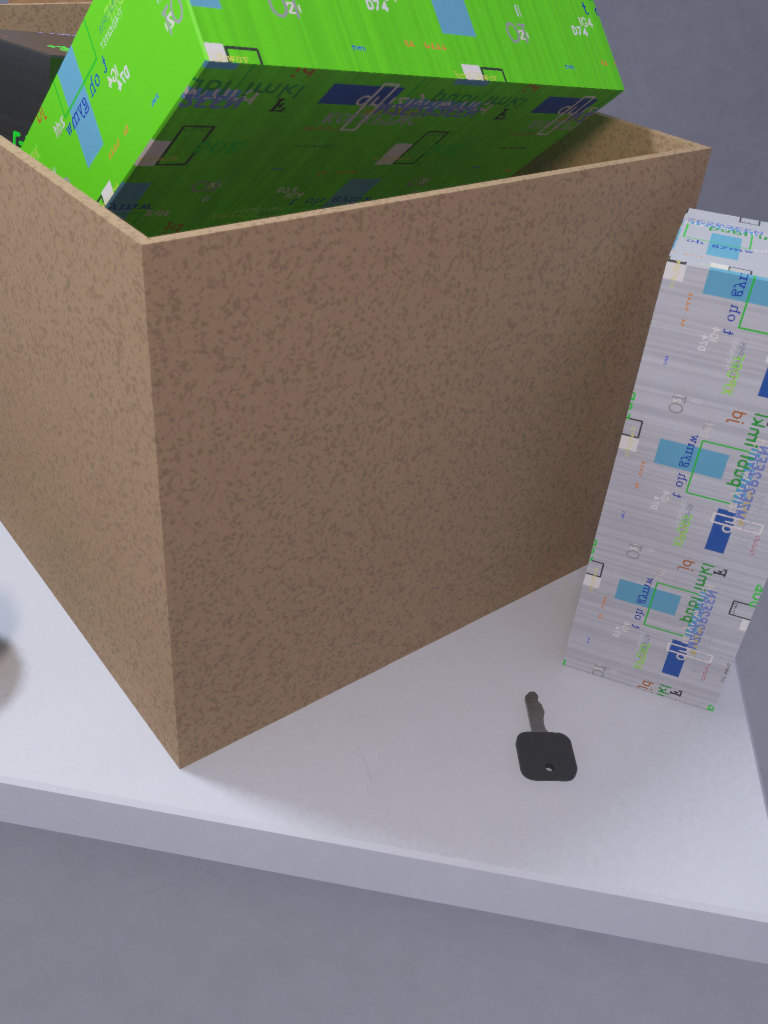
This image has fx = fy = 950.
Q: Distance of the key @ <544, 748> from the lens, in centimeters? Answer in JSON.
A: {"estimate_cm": 40.7}
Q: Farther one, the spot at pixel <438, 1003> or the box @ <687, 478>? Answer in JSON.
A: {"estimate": "spot at pixel <438, 1003>"}
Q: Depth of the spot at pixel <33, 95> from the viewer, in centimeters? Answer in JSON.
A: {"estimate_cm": 42.4}
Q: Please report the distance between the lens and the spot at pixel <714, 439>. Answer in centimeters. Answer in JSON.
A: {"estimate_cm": 36.5}
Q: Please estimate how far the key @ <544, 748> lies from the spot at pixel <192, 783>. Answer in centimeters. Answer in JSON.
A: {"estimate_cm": 14.9}
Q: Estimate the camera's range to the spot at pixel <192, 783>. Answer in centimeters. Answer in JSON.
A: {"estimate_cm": 38.1}
